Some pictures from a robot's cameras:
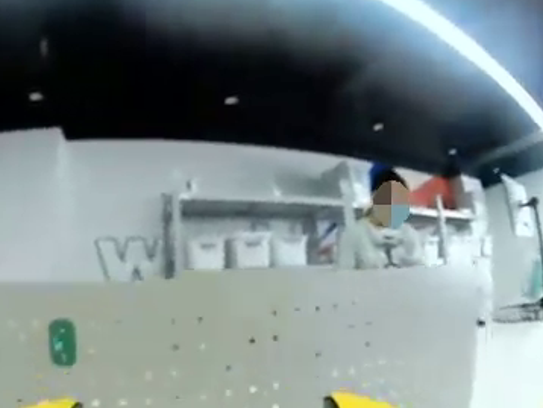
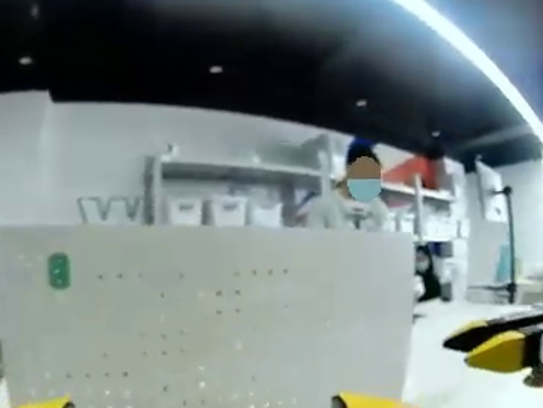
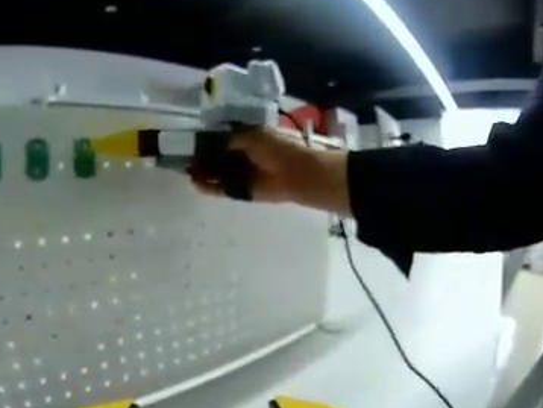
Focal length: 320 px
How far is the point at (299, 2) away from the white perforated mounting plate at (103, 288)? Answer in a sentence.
The point at (299, 2) and the white perforated mounting plate at (103, 288) are 10.2 ft apart.
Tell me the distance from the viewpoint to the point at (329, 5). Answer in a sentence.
Along the camera's viewing axis, the point at (329, 5) is 8.9 ft out.
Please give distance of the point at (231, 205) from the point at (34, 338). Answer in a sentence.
The Euclidean distance from the point at (231, 205) to the point at (34, 338) measures 1.0 ft.
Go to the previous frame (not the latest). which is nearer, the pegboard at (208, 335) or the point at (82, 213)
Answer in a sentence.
In the comparison between the pegboard at (208, 335) and the point at (82, 213), the closer to the camera is the pegboard at (208, 335).
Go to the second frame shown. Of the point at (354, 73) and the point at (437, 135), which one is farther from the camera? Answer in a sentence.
Seen from the camera, of the point at (437, 135) and the point at (354, 73) the further one is the point at (437, 135).
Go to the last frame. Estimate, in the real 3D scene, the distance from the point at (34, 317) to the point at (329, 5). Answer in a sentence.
The Euclidean distance from the point at (34, 317) to the point at (329, 5) measures 10.9 ft.
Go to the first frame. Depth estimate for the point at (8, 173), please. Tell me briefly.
The point at (8, 173) sits 6.8 ft from the camera.
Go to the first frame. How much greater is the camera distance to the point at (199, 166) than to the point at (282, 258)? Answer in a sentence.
With the point at (282, 258) set to zero depth, the point at (199, 166) sits at 2.0 ft.
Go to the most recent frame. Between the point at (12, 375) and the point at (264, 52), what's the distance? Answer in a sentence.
The estimated distance from the point at (264, 52) to the point at (12, 375) is 11.8 ft.
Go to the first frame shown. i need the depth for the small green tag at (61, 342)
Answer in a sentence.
The range from the camera to the small green tag at (61, 342) is 0.7 ft.
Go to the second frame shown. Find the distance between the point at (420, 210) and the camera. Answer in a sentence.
The camera is separated from the point at (420, 210) by 11.7 ft.
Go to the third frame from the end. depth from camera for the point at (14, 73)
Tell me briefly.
The point at (14, 73) is at a depth of 5.5 ft.
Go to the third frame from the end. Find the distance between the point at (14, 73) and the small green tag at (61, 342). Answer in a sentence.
The point at (14, 73) and the small green tag at (61, 342) sit about 8.1 ft from each other.
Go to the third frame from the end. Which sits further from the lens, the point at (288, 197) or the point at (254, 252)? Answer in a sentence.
Checking the point at (254, 252) against the point at (288, 197), the farther from the camera turns out to be the point at (288, 197).
